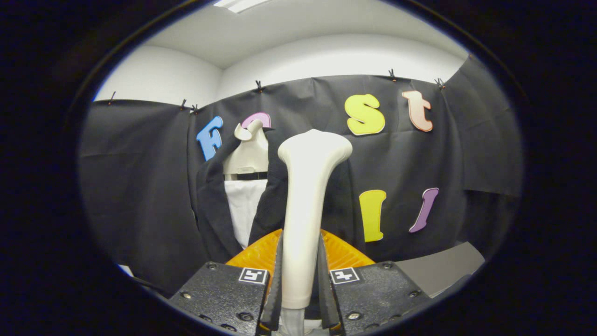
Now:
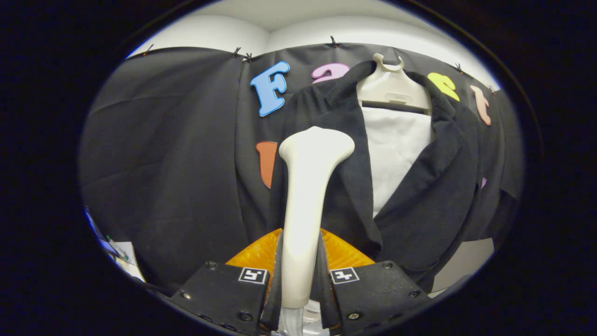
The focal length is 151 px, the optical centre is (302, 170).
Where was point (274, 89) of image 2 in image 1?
[213, 145]
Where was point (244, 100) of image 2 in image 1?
[193, 154]
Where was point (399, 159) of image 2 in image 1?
[243, 223]
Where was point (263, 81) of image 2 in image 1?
[205, 137]
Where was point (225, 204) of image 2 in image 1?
[191, 243]
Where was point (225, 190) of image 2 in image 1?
[188, 232]
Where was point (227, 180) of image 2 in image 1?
[188, 224]
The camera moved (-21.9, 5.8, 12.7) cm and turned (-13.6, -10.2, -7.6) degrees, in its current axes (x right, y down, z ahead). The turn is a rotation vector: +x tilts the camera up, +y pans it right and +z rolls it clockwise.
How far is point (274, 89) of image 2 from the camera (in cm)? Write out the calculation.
Match in image 1: (213, 145)
Lens distortion: too large to triangulate
Depth ~ 70.0 cm
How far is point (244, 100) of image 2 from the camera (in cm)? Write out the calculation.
Match in image 1: (193, 154)
Lens distortion: too large to triangulate
Depth ~ 75.4 cm
